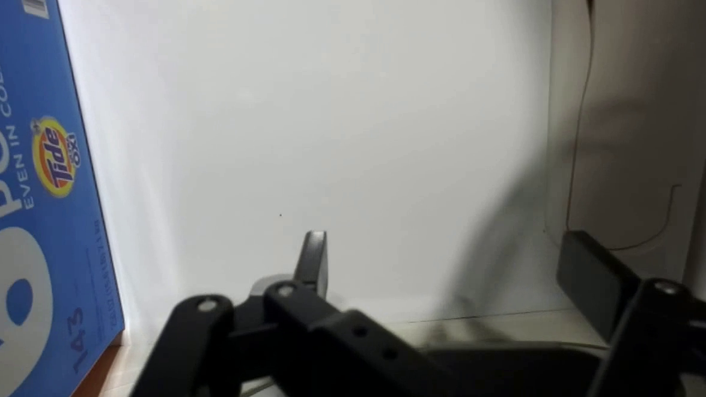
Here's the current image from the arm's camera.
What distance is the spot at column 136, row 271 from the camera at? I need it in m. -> 0.346 m
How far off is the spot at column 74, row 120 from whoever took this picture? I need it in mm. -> 298 mm
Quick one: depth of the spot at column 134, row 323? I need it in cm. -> 35.6 cm
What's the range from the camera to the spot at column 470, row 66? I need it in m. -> 0.330 m
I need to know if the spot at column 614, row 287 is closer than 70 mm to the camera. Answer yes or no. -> no
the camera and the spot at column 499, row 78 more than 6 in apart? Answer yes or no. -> yes
